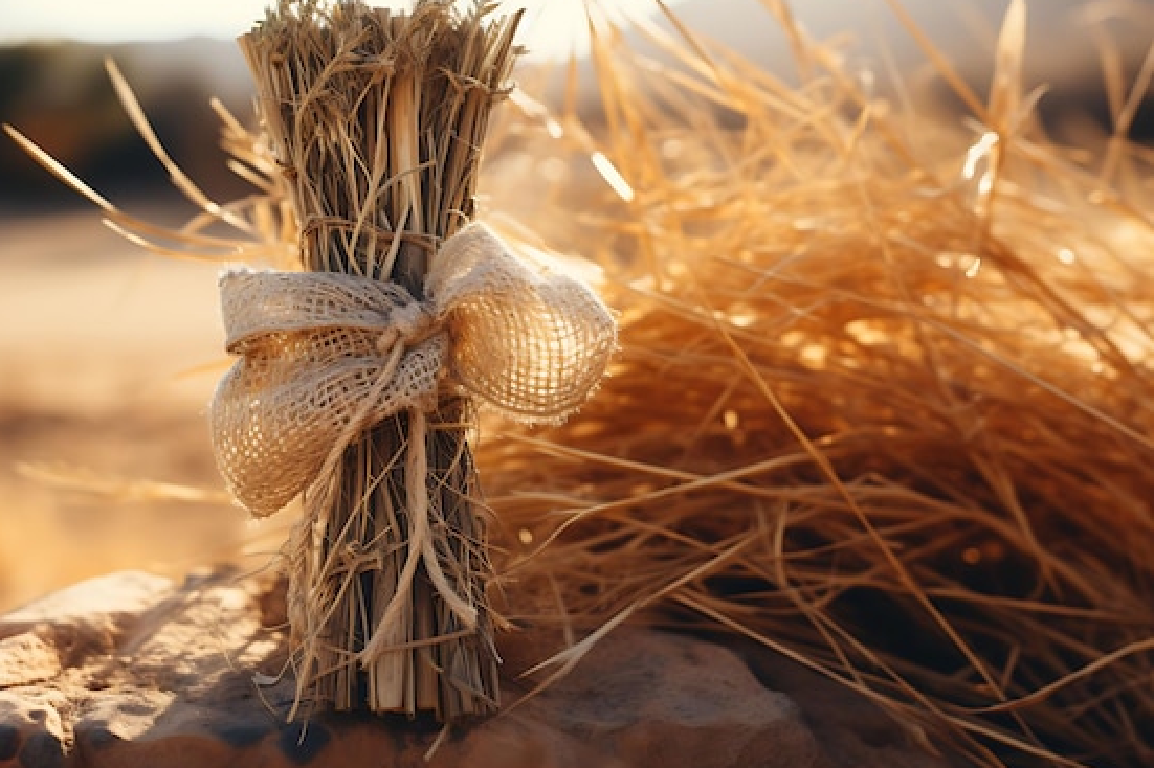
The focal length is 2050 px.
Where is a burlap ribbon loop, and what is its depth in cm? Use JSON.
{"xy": [390, 358], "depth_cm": 57.2}
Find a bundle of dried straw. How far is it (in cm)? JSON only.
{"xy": [386, 220], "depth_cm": 58.8}
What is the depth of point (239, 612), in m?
0.693
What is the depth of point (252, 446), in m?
0.581
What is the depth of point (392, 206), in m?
0.590
